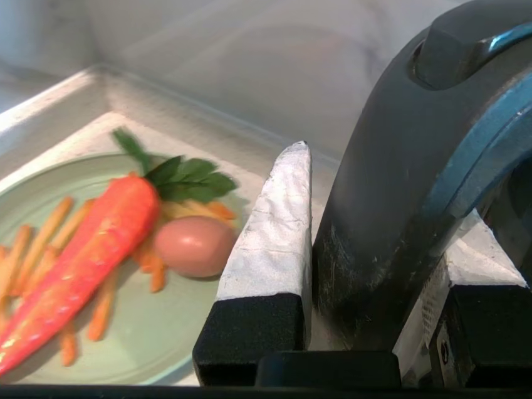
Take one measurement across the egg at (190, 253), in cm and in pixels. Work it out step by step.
True size: about 4.6 cm
Edges: (186, 277), (199, 215)
Apparent size = sqrt((199 - 186)^2 + (277 - 215)^2) = 63 px
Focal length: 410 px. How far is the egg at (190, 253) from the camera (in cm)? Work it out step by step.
Distance from the camera = focal length * true size / apparent size = 410 * 4.6 / 63 = 29.9 cm
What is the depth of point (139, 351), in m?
0.27
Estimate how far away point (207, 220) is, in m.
0.30
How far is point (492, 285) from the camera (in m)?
0.08
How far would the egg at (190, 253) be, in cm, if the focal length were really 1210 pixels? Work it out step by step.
Distance from the camera = focal length * true size / apparent size = 1210 * 4.6 / 63 = 88.3 cm
